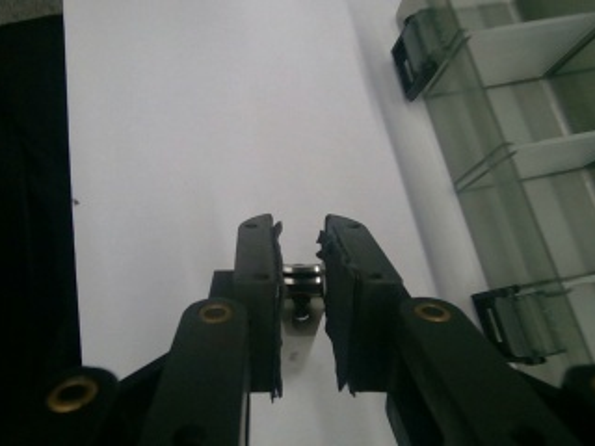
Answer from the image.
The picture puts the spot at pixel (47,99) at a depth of 26.3 cm.
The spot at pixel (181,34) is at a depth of 19.3 cm.
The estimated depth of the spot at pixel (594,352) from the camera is 17.2 cm.
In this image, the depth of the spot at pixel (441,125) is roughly 18.4 cm.
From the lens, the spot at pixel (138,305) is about 15.7 cm away.
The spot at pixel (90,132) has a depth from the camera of 17.4 cm.
